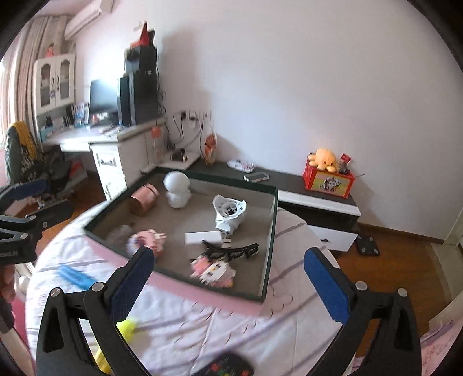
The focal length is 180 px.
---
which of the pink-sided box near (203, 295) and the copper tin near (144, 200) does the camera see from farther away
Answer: copper tin
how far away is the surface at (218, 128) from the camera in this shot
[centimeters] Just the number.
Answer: 122.1
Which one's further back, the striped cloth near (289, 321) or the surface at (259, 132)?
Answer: surface at (259, 132)
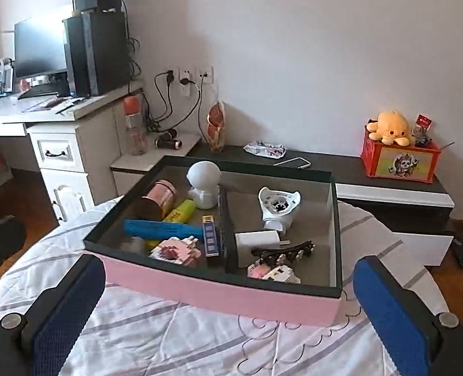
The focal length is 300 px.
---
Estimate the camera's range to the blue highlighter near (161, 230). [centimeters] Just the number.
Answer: 36.7
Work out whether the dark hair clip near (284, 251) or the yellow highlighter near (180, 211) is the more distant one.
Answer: yellow highlighter
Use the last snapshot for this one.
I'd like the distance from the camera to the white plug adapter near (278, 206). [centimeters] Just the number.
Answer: 40.0
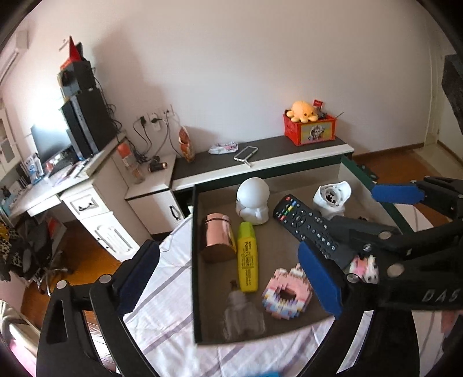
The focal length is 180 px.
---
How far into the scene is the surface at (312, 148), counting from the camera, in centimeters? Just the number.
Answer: 101.2
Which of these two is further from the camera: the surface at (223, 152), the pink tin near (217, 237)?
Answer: surface at (223, 152)
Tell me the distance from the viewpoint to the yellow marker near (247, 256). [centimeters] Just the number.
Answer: 21.4
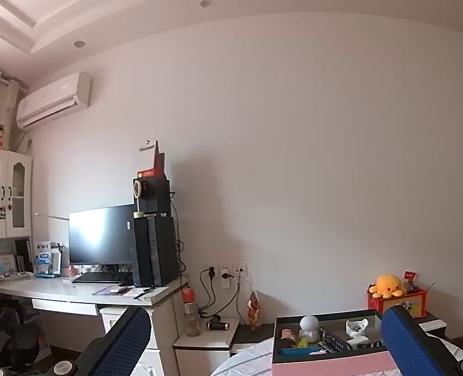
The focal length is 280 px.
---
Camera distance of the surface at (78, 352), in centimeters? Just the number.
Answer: 176.1
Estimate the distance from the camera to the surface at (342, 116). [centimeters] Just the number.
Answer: 166.2
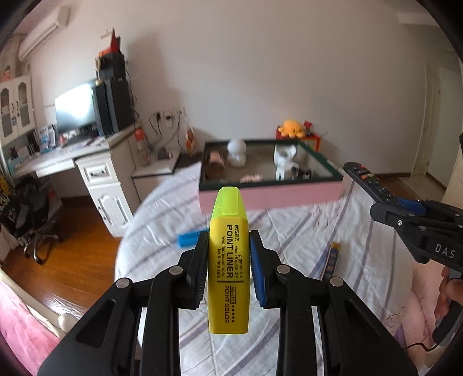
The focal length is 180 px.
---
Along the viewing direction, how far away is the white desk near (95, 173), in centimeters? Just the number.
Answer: 87.0
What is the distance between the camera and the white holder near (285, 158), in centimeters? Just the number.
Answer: 41.3
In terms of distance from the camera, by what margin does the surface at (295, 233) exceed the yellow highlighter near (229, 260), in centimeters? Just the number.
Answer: 16.5
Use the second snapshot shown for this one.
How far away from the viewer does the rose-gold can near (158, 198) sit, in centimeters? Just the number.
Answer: 40.5
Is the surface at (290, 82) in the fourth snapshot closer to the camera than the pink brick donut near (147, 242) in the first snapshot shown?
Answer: No.
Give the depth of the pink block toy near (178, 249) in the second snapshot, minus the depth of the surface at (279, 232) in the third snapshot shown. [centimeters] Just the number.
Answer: 9.0
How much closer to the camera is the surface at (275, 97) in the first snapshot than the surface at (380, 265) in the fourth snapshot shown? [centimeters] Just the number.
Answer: 47.0
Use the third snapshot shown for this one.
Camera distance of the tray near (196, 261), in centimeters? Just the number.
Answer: 18.8
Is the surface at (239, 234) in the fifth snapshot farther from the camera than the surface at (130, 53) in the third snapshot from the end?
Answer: No.
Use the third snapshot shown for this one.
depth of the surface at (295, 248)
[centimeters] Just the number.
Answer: 22.3
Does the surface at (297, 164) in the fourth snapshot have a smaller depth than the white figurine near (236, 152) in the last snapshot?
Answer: No.
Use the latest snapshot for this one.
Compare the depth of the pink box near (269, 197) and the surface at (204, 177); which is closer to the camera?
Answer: pink box near (269, 197)
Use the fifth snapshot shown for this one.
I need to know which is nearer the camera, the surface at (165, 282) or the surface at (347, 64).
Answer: surface at (165, 282)
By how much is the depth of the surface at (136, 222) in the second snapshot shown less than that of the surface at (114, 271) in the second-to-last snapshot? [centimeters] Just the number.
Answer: 130.0
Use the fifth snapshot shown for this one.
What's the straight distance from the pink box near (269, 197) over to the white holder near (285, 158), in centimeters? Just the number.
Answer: 15.7
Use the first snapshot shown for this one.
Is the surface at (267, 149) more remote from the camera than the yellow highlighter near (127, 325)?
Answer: Yes.
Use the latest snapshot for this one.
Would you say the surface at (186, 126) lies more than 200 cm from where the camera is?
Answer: No.
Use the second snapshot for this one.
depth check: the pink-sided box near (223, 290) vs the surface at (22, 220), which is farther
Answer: surface at (22, 220)
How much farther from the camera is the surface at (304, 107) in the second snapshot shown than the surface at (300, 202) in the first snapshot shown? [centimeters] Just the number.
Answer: 33.1
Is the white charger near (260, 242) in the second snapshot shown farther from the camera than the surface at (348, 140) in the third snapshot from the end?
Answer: No.
